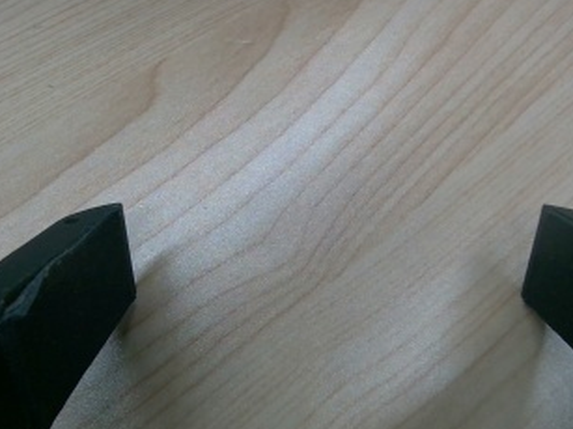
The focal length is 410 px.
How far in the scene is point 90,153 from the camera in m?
0.08

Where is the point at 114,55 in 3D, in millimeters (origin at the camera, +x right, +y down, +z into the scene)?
(-37, -34, 86)

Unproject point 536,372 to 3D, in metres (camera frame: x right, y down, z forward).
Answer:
(0.039, 0.025, 0.062)

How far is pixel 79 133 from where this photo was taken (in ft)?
0.26

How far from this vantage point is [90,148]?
77mm

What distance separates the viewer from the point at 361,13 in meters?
0.09

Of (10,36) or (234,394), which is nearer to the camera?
(234,394)

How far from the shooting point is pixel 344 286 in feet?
0.22

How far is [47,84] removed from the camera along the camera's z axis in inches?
3.27

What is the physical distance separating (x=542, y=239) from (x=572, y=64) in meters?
0.05

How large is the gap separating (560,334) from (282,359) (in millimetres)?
41

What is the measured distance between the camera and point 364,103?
0.269ft

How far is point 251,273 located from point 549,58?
80 millimetres

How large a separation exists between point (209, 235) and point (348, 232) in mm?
24

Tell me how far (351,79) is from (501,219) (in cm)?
4.0

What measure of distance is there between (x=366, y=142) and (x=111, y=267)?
0.05m

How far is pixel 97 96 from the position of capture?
82mm

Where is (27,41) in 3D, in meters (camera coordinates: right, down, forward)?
(-0.056, -0.037, 0.088)

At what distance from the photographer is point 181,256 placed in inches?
2.72

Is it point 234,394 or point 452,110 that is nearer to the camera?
point 234,394
